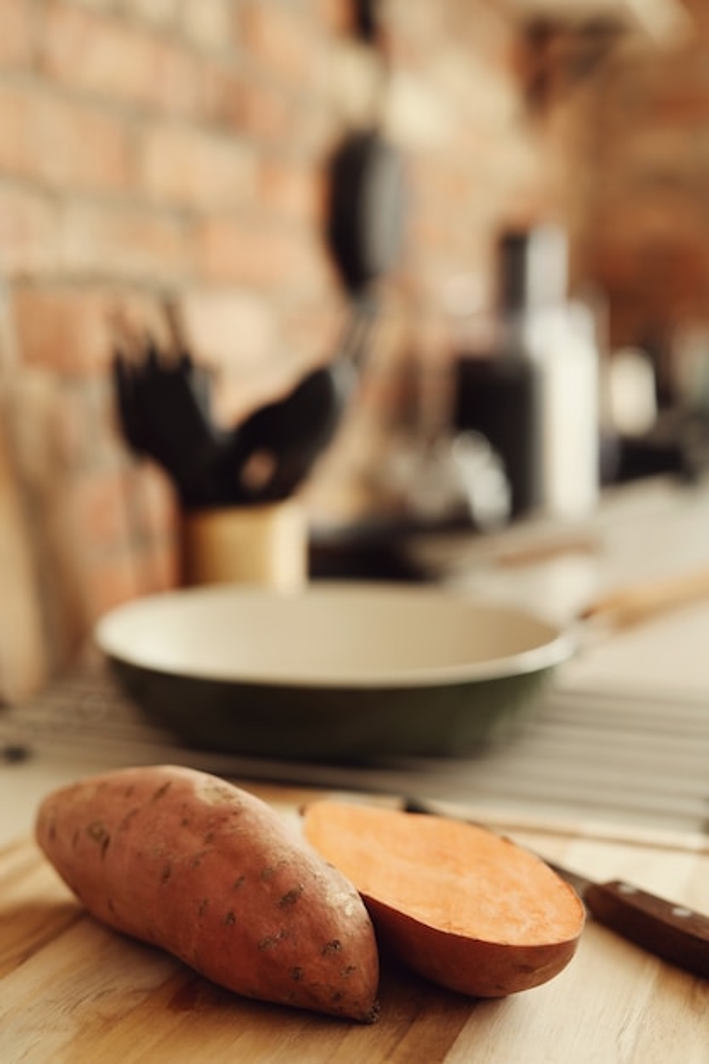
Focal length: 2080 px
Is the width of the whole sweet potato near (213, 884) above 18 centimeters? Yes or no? No.
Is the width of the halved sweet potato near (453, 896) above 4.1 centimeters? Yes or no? Yes.
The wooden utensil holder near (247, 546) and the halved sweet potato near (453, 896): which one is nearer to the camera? The halved sweet potato is nearer the lens.
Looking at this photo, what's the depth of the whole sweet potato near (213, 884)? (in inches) The camera is 34.0 inches from the whole sweet potato near (213, 884).
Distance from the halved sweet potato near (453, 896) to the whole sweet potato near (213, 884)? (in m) Around 0.101 meters.
